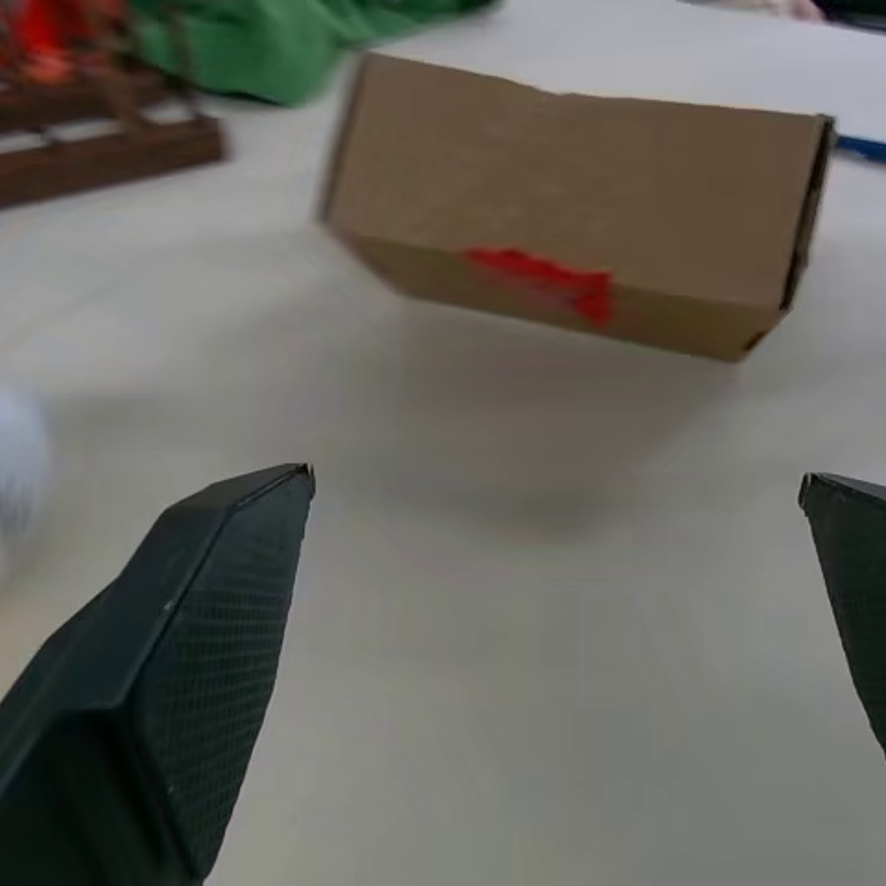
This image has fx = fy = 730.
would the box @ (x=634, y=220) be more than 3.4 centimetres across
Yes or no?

Yes.

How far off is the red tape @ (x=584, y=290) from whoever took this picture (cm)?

The depth is 23 centimetres.

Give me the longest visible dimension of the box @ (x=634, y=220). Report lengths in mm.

My estimate is 144 millimetres.

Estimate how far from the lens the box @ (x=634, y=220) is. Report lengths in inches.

Roughly 8 inches from the viewpoint.

